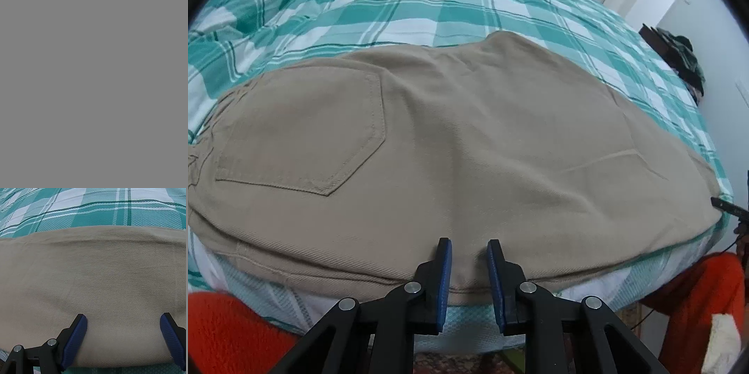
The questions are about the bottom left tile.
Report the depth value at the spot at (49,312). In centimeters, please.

12.8 cm

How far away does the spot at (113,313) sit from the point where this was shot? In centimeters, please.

10.8 cm

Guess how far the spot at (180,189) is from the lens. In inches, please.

6.5 in

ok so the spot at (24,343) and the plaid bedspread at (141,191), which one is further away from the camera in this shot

the plaid bedspread at (141,191)

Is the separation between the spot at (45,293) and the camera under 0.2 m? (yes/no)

yes

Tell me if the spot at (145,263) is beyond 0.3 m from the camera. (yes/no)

no

